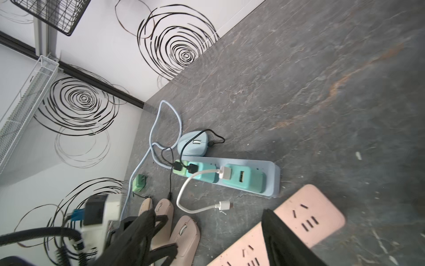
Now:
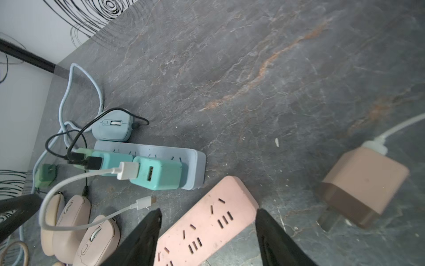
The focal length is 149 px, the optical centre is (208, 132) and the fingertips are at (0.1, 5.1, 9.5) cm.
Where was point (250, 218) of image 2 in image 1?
[338, 223]
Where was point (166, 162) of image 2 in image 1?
[253, 168]
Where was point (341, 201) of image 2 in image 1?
out of view
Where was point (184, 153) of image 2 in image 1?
[262, 164]
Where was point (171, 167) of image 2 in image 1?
[256, 173]
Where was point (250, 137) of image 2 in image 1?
[326, 151]
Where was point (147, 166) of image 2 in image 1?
[238, 171]
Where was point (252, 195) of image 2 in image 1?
[335, 205]
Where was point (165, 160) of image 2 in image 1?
[252, 167]
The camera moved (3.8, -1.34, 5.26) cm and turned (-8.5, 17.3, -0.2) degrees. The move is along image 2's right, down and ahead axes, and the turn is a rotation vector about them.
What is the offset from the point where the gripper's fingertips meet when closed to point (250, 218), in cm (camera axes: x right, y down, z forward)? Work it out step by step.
In image 1: (338, 223)
Lens distortion: small
Corrected for the turn = (338, 223) rotated by (8.5, -17.3, 0.2) degrees = (268, 183)
Shift in y = 183 - 218 = -35 px
Pixels from centre = 183 - 132 = 51 px
Depth = (focal length * move down - pixels from centre * move ahead) / shift = (149 * (-1.34) - 51 * 5.26) / (-35) = (-199.66 - 268.26) / (-35) = -467.92 / (-35) = 13.4 cm
Right of the camera ≈ 3.9 cm
Down from the camera ≈ 7.2 cm
Offset = (right, down, depth) - fingertips = (3.9, 7.2, 13.4) - (0.1, 5.1, 9.5) = (3.8, 2.1, 3.9) cm
Between the fingers? no
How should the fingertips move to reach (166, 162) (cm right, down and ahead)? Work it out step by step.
In image 1: (253, 168)
Lens distortion: small
Corrected for the turn = (253, 168) rotated by (8.5, -17.3, 0.2) degrees = (206, 144)
Shift in x = 206 - 166 = 40 px
Pixels from centre = 206 - 208 = -2 px
Depth = (focal length * move right - pixels from centre * move ahead) / shift = (149 * 3.8 - (-2) * 5.26) / 40 = (566.2 - (-10.52)) / 40 = 576.72 / 40 = 14.4 cm
Right of the camera ≈ -4.0 cm
Down from the camera ≈ 2.7 cm
Offset = (right, down, depth) - fingertips = (-4.0, 2.7, 14.4) - (0.1, 5.1, 9.5) = (-4.1, -2.4, 4.9) cm
Between the fingers? no
